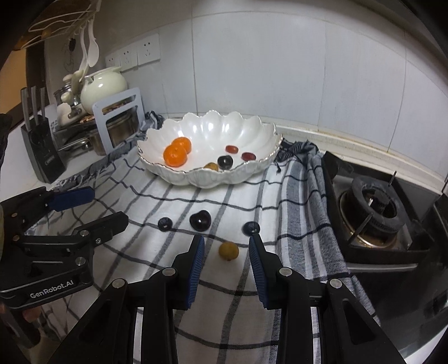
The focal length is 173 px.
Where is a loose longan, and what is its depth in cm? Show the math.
Location: (228, 251)
Endpoints: (218, 251), (239, 251)
Size in the image = 239 − 218 = 21 px
Physical size ≈ 2.4 cm
Depth = focal length × physical size / size in the image = 173 × 2.4 / 21 = 19.8 cm
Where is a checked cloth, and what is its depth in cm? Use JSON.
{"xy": [179, 313], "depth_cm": 14.3}
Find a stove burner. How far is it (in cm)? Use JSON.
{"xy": [372, 212], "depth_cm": 17.1}
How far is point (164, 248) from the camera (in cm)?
20.5
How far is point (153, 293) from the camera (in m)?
0.061
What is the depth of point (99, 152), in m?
0.421
